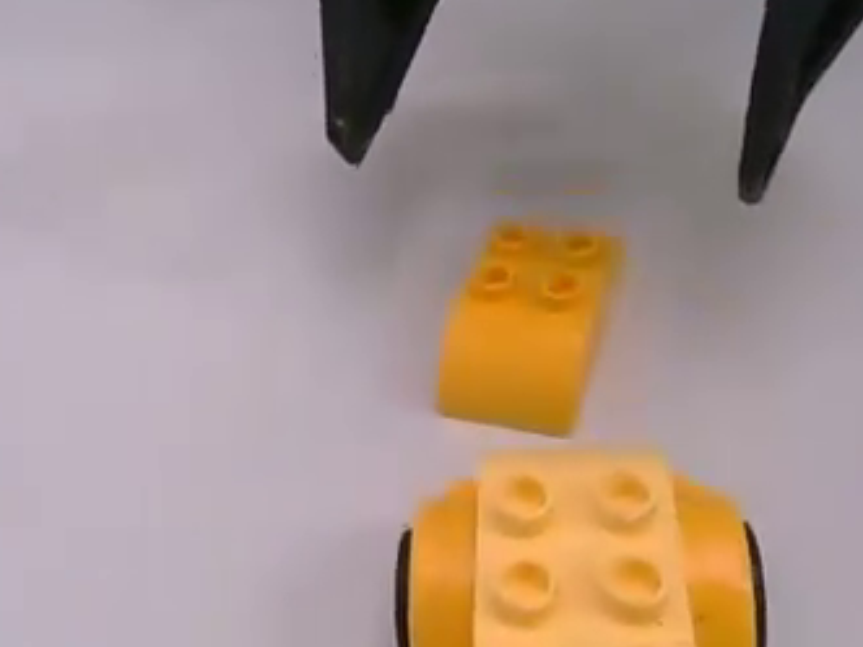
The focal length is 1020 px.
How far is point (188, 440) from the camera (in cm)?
23.5
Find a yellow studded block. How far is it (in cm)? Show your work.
Location: (528, 315)
Endpoints: (454, 306), (597, 345)
Size in the image = sqrt((597 - 454)**2 + (345 - 306)**2) = 148 px
Physical size ~ 3.3 cm
Distance = focal length * physical size / size in the image = 1020 * 3.3 / 148 = 22.7 cm
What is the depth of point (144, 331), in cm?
26.5
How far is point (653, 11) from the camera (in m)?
0.38
